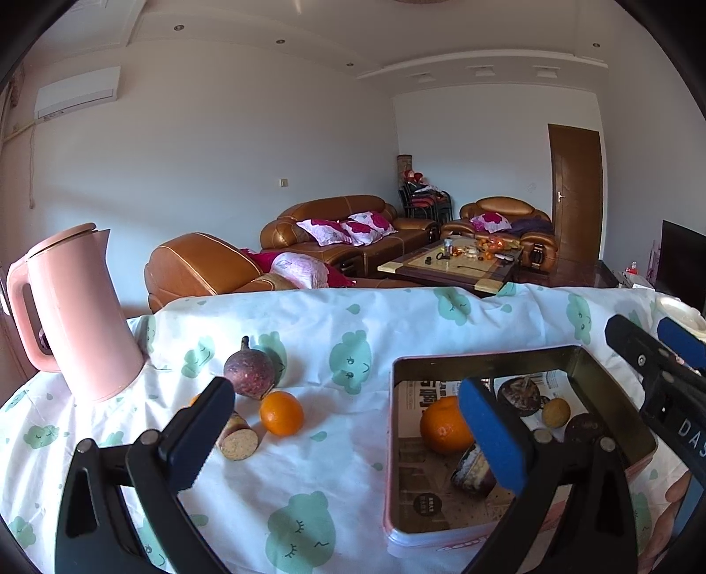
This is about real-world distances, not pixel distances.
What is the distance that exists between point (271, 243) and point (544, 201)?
3.860 m

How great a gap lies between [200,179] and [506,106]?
4.304 metres

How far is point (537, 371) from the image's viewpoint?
21.3 centimetres

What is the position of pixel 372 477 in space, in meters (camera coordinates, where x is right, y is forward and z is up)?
(0.019, 0.161, -0.123)

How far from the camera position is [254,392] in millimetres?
238

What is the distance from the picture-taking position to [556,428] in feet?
0.516

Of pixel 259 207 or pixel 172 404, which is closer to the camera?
pixel 172 404

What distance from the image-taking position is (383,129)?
373.6cm

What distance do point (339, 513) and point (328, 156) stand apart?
11.509ft

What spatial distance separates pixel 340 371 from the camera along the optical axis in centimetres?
26.9

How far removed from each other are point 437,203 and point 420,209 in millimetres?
281

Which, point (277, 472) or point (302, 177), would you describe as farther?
point (302, 177)

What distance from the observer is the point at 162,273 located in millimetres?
1277

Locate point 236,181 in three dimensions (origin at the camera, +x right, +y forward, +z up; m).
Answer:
(-1.038, 2.246, 1.147)

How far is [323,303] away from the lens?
0.984 ft

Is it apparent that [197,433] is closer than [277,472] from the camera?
Yes

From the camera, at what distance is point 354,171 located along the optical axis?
3423 mm
